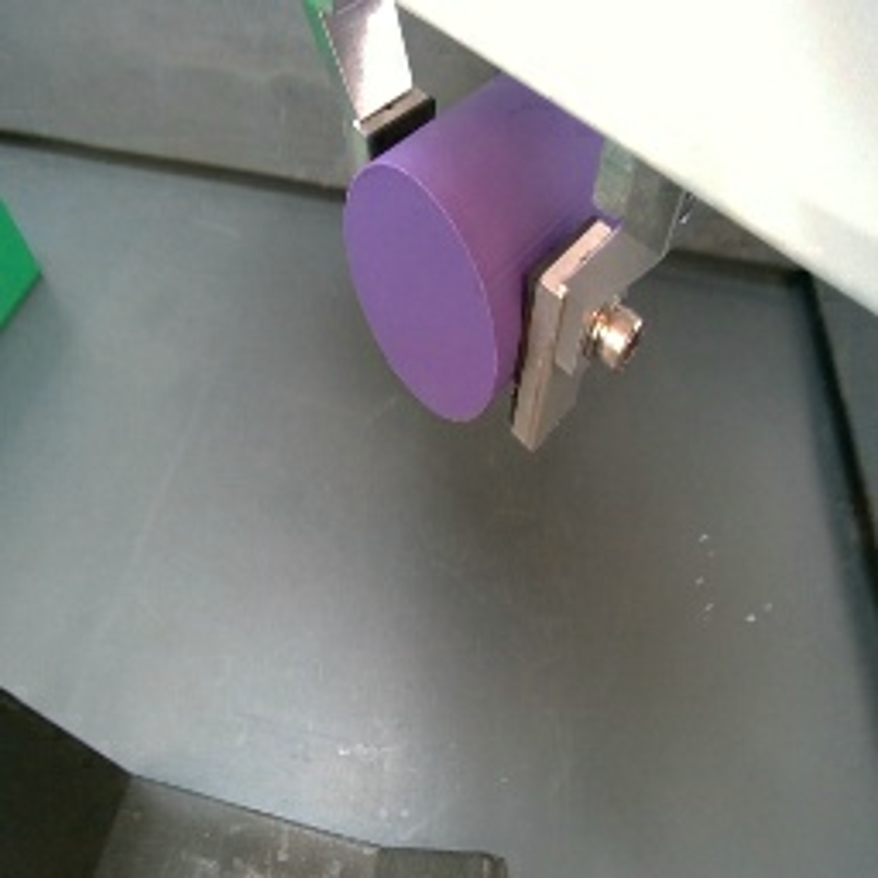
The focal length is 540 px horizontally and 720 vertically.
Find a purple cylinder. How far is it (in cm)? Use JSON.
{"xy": [447, 231], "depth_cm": 11.0}
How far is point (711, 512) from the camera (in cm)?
19.2
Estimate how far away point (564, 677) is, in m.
0.17
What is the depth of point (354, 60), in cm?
13.1
